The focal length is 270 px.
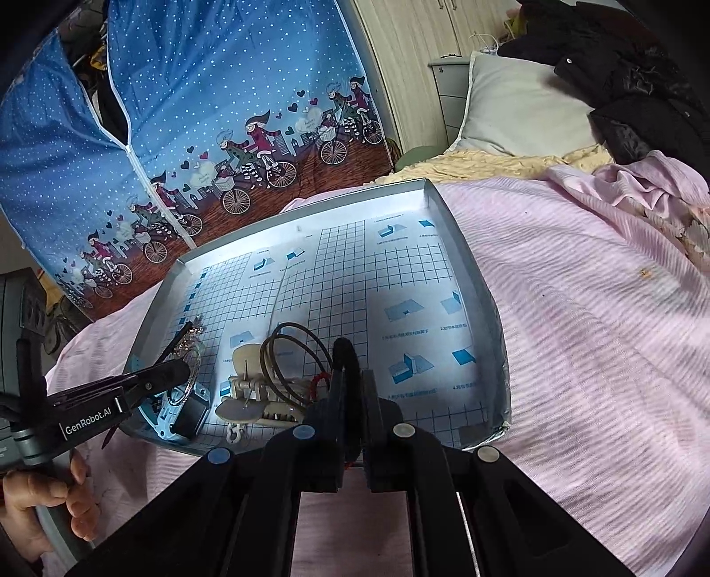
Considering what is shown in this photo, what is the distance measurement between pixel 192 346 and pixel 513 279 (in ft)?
0.97

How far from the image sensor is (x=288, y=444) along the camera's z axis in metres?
0.07

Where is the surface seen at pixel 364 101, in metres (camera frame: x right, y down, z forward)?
(0.048, -0.701, 0.725)

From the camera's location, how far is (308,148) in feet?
2.48

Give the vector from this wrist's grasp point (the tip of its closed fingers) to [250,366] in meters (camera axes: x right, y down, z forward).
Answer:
(-0.061, -0.002, 0.025)

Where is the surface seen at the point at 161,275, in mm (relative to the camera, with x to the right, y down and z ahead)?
(-726, -130, 860)

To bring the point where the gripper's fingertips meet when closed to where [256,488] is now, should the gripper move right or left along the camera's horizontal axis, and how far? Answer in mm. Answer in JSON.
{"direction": "left", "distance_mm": 23}

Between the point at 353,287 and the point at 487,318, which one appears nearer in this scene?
the point at 487,318

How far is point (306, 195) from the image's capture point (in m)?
0.87

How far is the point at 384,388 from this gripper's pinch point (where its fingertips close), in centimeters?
4.6

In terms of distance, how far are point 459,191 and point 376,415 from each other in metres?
0.25

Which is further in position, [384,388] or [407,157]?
[407,157]

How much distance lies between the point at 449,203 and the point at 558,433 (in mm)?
230

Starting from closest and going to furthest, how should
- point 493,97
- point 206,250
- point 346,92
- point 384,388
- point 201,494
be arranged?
point 201,494 → point 384,388 → point 206,250 → point 493,97 → point 346,92

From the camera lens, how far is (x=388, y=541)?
0.358 feet

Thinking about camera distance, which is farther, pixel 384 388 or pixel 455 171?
pixel 455 171

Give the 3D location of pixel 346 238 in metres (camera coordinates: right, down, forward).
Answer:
(-0.005, -0.074, 0.278)

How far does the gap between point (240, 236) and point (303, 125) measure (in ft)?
1.98

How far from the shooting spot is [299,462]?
6.6 centimetres

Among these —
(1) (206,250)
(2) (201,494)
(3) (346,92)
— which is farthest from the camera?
(3) (346,92)

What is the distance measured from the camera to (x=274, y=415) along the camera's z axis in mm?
157

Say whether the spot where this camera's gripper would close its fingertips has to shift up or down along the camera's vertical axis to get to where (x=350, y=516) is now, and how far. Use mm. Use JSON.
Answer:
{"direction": "down", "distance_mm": 83}

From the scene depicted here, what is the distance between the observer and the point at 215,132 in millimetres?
604

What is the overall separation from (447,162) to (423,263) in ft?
1.14

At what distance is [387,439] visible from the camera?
73 millimetres

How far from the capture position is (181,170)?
0.64m

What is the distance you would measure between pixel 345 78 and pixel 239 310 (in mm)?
831
